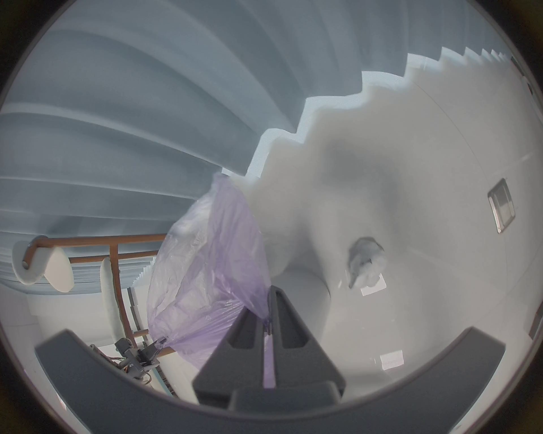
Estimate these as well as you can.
[INFO] lens-to-pixel (355, 271) distance (centimeters): 26.3
[INFO] pixel (309, 278) range from camera (centimeters): 37.2
[INFO] depth of pixel (328, 325) (centimeters): 34.9
